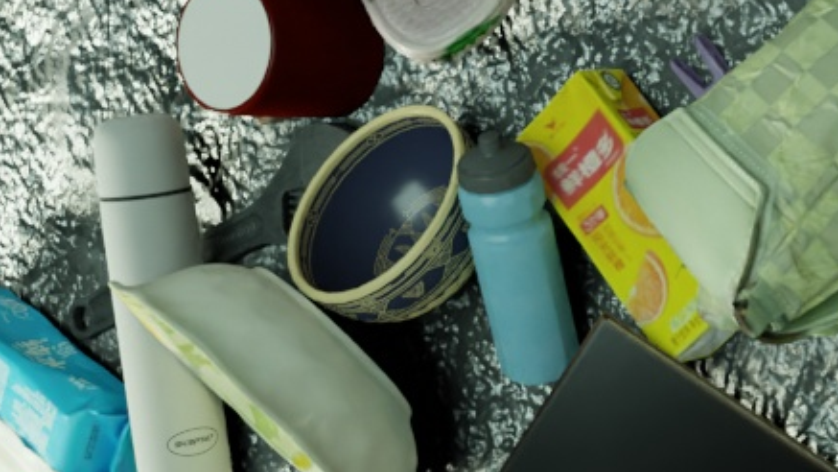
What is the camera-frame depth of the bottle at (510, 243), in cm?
83.0
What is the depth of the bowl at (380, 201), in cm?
88.1
